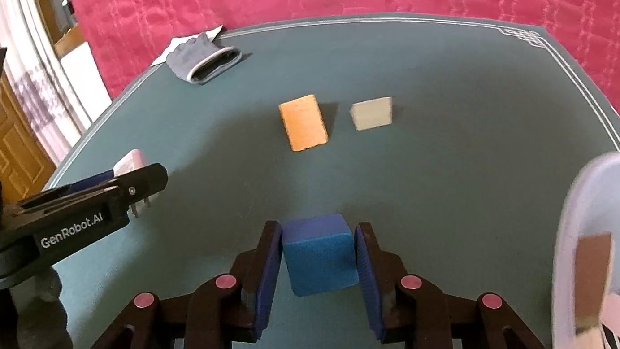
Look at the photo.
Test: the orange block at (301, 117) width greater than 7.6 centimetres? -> No.
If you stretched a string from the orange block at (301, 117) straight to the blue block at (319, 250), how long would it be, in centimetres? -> 13.4 centimetres.
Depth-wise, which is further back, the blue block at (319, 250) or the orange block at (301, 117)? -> The orange block.
